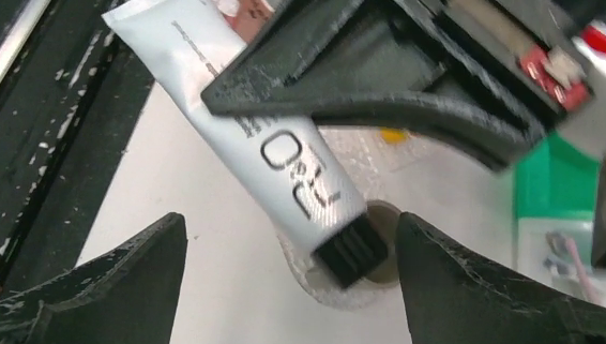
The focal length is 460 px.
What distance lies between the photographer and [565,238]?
428 mm

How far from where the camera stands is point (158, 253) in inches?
4.57

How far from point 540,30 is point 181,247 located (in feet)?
0.400

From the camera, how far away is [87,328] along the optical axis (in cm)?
7.6

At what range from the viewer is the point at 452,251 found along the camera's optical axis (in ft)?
0.354

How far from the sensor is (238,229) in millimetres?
349

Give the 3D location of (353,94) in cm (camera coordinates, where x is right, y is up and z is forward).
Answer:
(1.8, 2.7, 16.5)

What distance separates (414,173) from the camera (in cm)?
44.6

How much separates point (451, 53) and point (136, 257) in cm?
10.9

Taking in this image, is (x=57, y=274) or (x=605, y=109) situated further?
(x=57, y=274)

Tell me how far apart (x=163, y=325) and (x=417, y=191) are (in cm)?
35.3

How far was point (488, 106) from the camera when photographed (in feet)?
0.473

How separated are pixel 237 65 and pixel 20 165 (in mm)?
193

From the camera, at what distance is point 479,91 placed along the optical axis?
0.473 feet

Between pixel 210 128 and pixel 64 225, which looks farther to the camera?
pixel 64 225

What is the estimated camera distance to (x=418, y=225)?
0.422 feet

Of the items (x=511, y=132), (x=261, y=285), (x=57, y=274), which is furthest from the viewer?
(x=261, y=285)

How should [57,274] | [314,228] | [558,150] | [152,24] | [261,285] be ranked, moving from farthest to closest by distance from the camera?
1. [558,150]
2. [261,285]
3. [57,274]
4. [152,24]
5. [314,228]

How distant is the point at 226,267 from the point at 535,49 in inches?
10.23

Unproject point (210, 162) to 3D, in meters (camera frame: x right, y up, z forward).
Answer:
(-0.071, 0.007, 0.353)

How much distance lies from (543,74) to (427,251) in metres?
0.062

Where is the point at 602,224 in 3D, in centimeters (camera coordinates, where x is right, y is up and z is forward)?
(10.0, -1.8, 15.5)

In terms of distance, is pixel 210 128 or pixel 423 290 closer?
pixel 423 290
